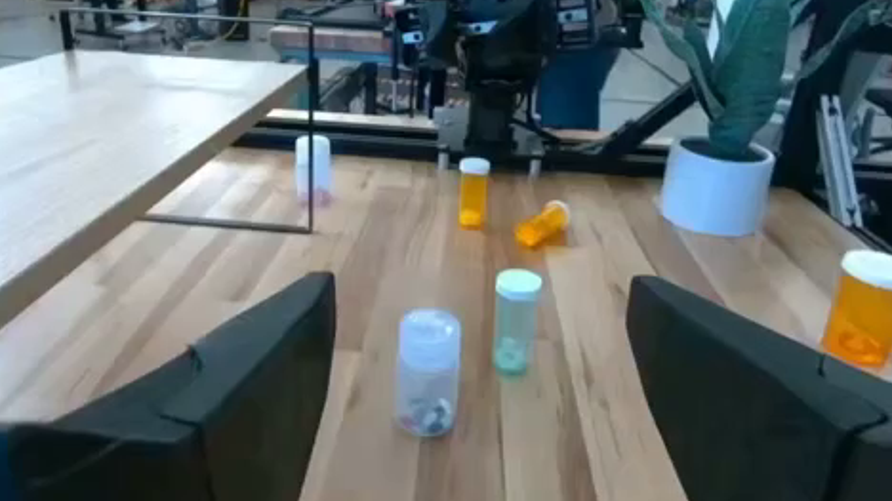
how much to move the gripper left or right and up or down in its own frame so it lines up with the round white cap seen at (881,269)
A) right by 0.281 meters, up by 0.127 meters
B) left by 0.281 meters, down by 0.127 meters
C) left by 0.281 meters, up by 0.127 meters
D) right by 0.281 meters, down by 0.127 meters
D)

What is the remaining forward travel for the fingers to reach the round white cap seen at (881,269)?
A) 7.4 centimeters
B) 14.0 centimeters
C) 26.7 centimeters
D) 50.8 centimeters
C)

